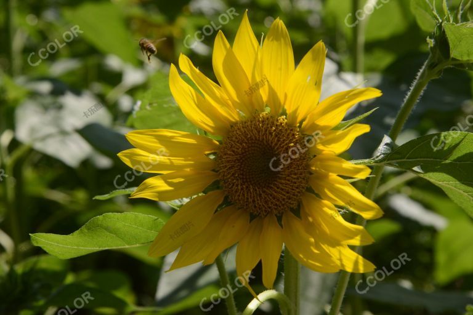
The true width of the sunflower flower head @ column 257, row 162 is 14.9 cm.
Width-wise, the sunflower center florets @ column 263, row 165 comes in at 5.4 cm.
The longest visible dimension of the yellow petal @ column 163, row 162 is 5.4 cm.
Seen from the camera, the sunflower center florets @ column 263, row 165 lies at a depth of 55.1 cm.
